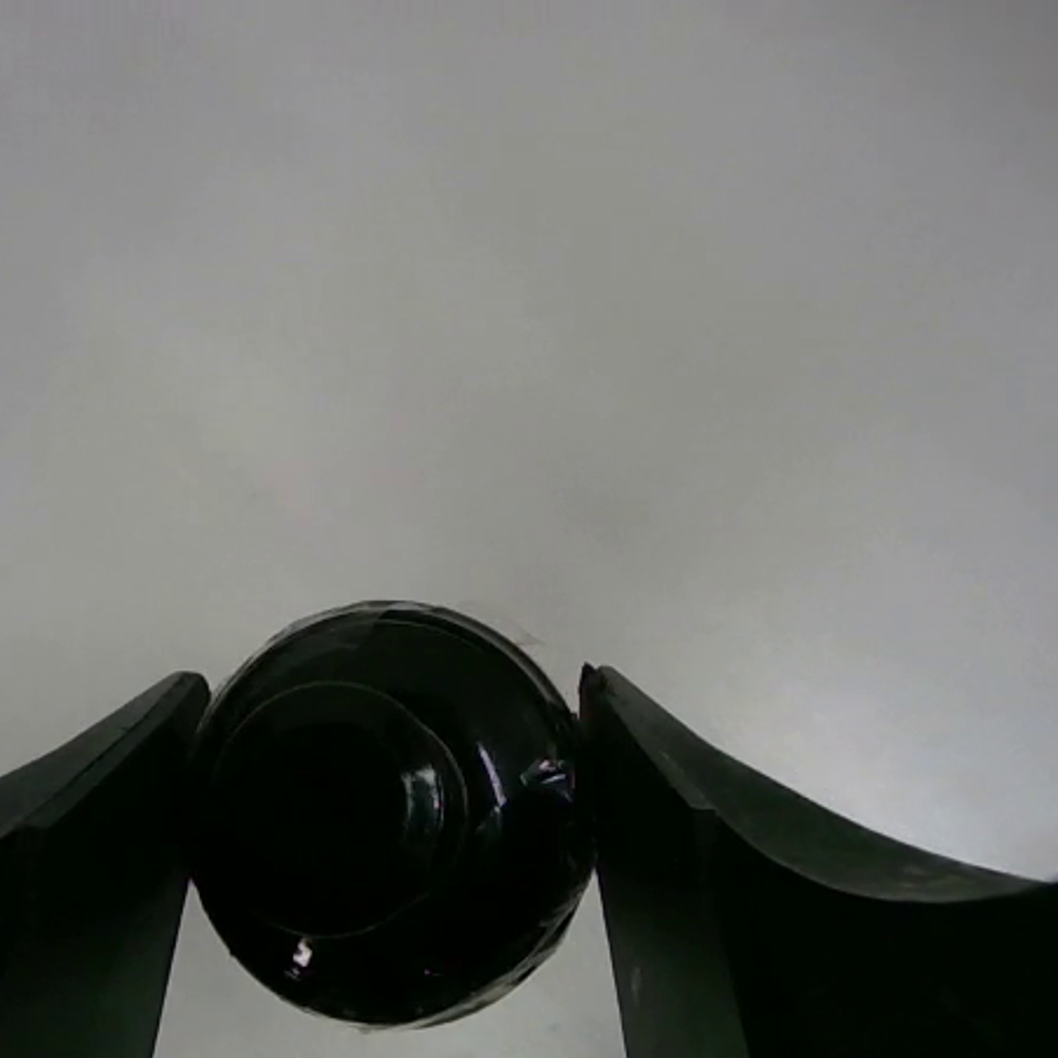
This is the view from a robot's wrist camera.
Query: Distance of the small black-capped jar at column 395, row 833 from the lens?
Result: 11.4 cm.
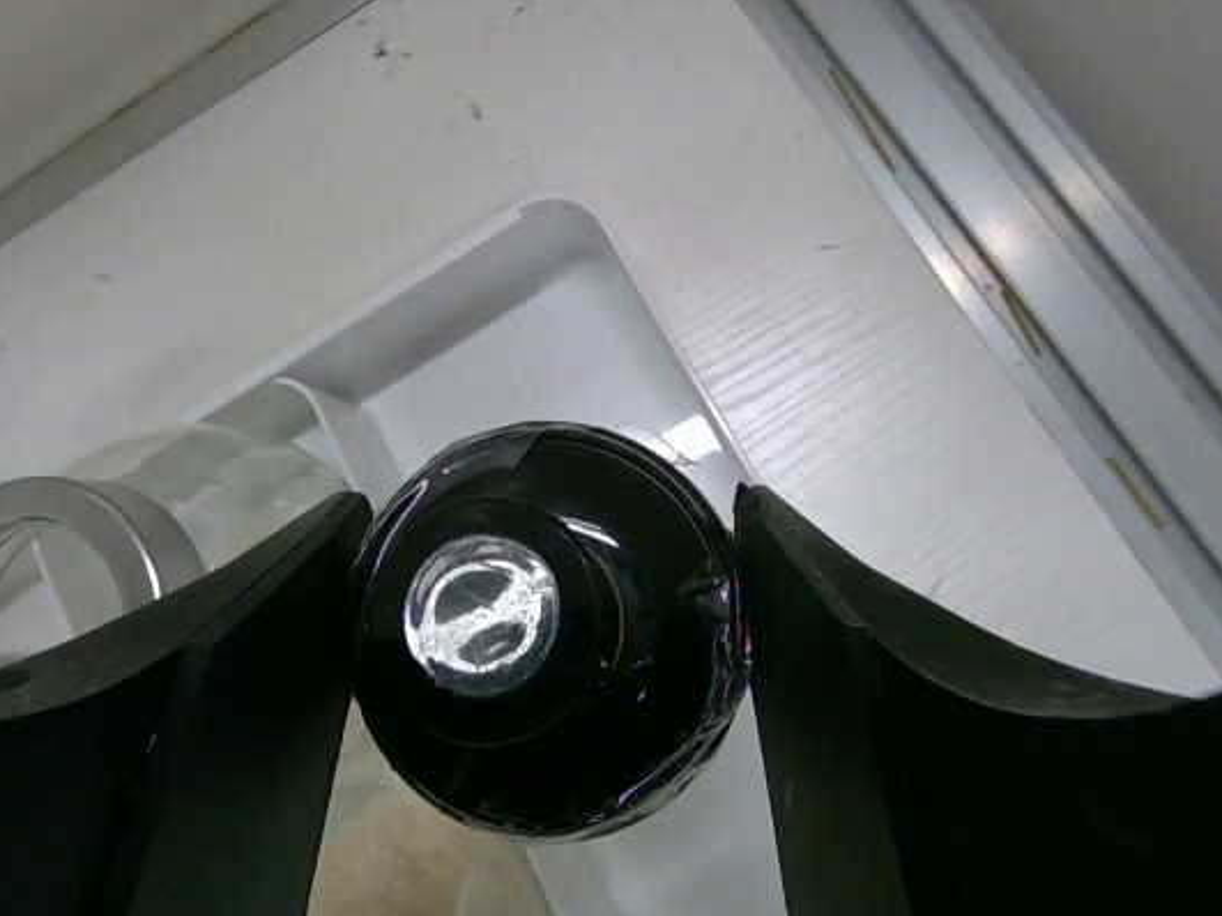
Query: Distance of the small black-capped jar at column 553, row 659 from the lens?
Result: 11.1 cm.
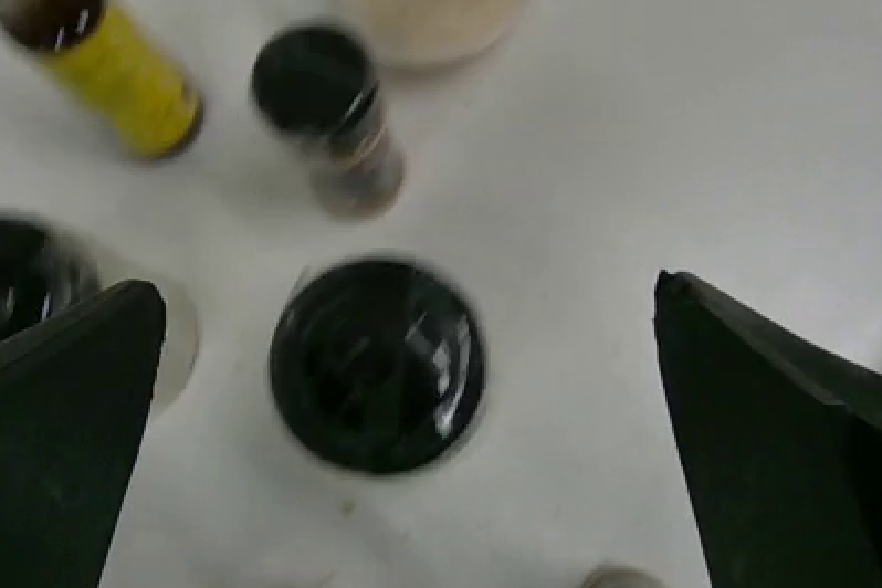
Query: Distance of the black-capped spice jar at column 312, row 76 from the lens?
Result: 27.2 cm.
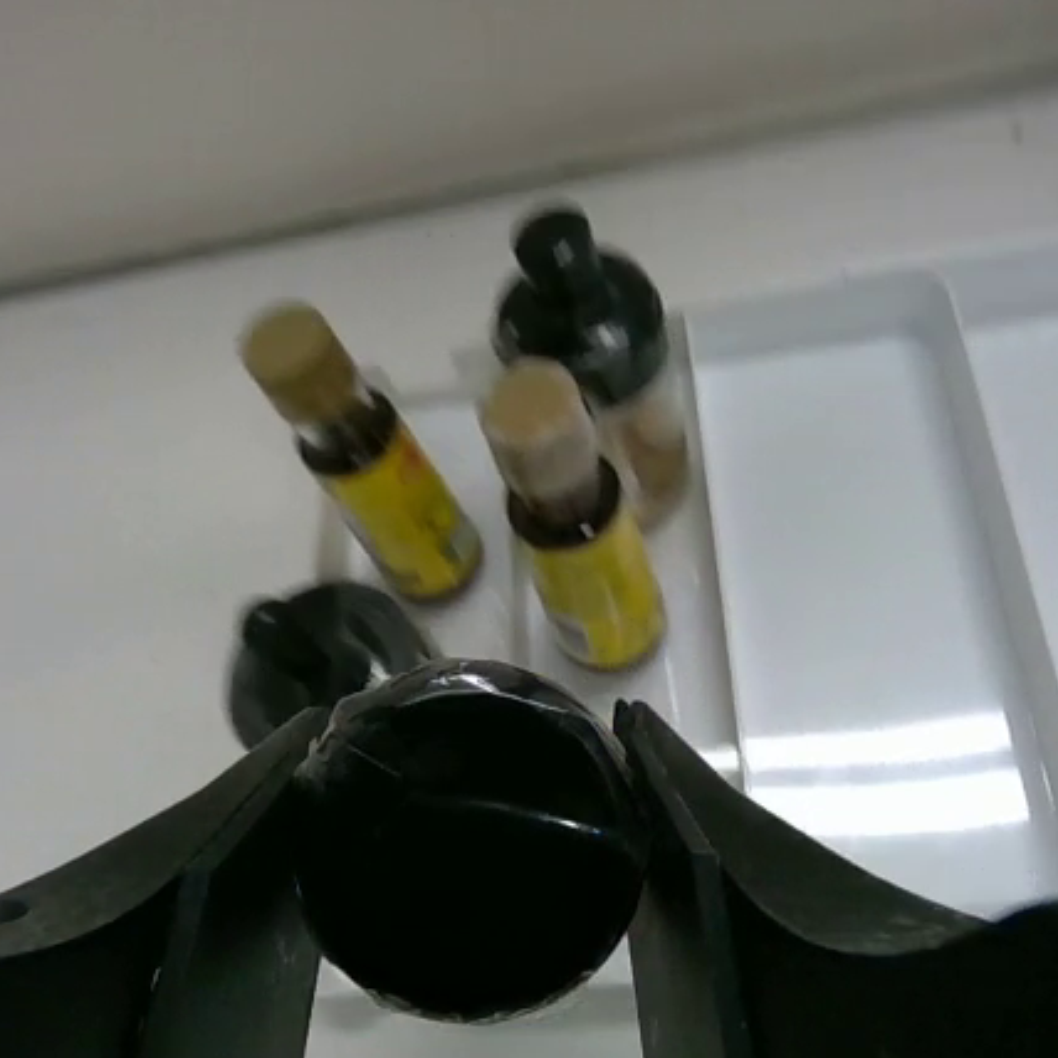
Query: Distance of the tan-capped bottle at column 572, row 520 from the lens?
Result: 28.6 cm.
